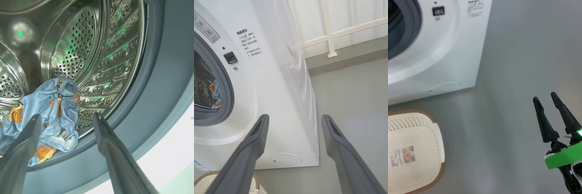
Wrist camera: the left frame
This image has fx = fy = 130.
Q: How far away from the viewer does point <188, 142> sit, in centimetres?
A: 17.5 cm.
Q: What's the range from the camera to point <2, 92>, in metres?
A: 0.400 m.
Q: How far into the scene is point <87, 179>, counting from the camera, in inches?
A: 7.4 in.
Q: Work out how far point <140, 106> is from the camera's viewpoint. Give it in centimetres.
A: 19.2 cm.
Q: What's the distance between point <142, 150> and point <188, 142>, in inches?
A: 2.1 in.
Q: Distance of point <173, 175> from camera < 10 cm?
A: No.
